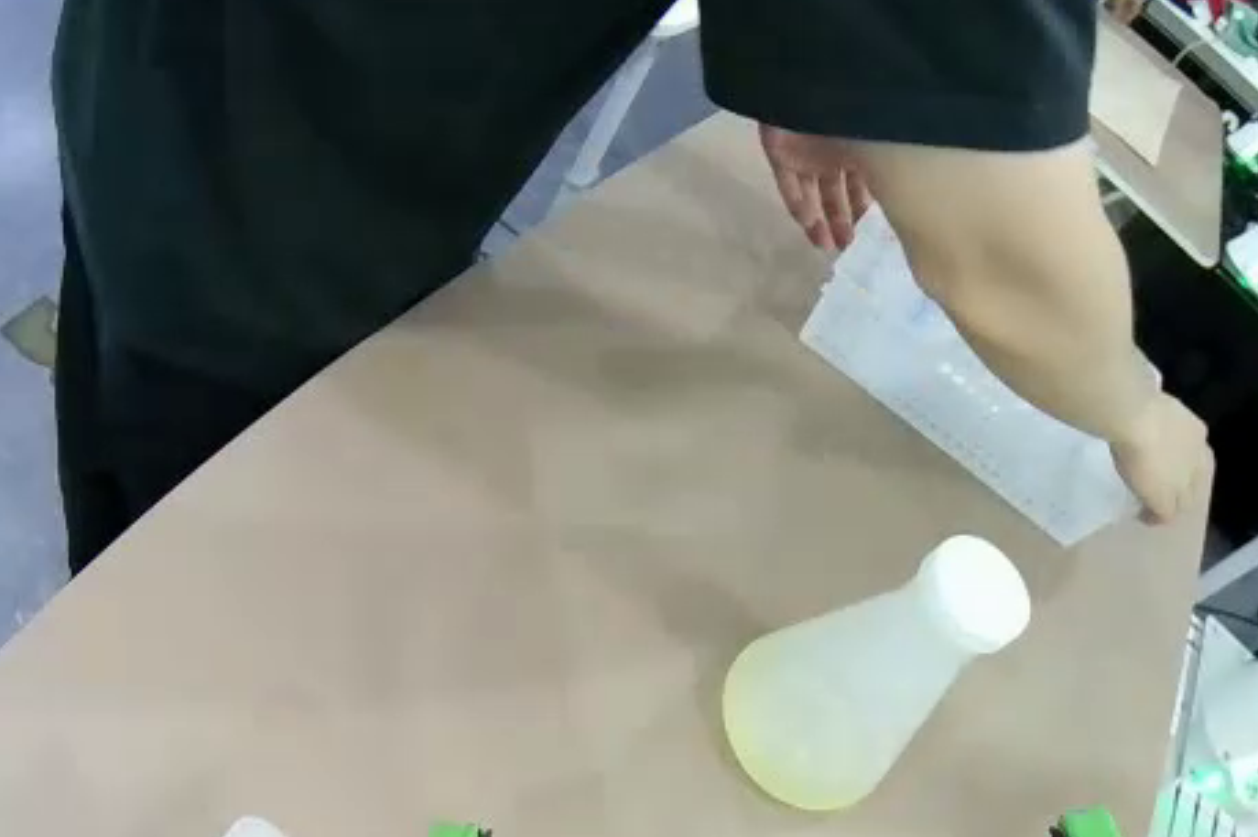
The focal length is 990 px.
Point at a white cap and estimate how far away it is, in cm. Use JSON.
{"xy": [973, 585], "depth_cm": 41.8}
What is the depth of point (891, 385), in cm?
72.1
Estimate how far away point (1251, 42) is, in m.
3.401
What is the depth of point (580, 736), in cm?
48.4
